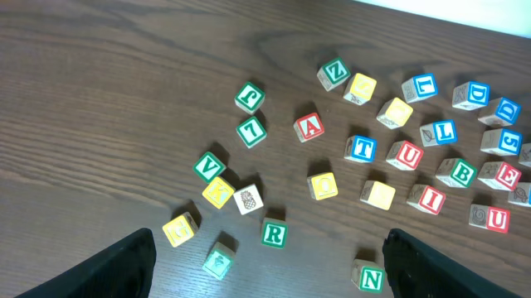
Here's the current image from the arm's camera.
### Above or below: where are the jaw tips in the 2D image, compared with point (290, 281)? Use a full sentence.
In the 2D image, the jaw tips are above point (290, 281).

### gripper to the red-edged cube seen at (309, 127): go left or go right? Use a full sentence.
From the hand's current position, the red-edged cube seen at (309, 127) is to the right.

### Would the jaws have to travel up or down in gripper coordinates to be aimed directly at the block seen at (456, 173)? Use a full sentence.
In the end effector's frame, the vertical direction toward the block seen at (456, 173) is down.

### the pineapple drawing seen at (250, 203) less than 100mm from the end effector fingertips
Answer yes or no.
No.

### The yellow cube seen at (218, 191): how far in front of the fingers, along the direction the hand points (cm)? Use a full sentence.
In the pointing direction, the distance still to close between the jaws and the yellow cube seen at (218, 191) is 21.2cm.

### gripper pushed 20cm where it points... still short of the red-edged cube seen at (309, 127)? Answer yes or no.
Yes.

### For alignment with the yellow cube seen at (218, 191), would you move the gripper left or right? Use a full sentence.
For alignment with the yellow cube seen at (218, 191), the direction of travel is left.

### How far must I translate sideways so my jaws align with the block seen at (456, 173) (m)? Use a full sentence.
The side offset from the fingertips to the block seen at (456, 173) works out to 0.255m to the right.

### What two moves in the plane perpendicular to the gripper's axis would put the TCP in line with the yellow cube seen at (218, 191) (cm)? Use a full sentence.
In the gripper's own frame, pointing the fingers straight at the yellow cube seen at (218, 191) calls for a shift of 6.1cm to the left and 12.6cm down.

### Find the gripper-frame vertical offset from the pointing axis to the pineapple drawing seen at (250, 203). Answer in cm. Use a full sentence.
The up/down offset of the pineapple drawing seen at (250, 203) from the tool axis, in the tool frame, is 14.0cm down.

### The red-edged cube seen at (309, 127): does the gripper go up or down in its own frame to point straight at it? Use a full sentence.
For pointing at the red-edged cube seen at (309, 127), the required vertical shift in the gripper's own frame is down.

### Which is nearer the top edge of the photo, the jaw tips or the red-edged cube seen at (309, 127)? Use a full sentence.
The red-edged cube seen at (309, 127) is nearer the top of the photo than the jaw tips.

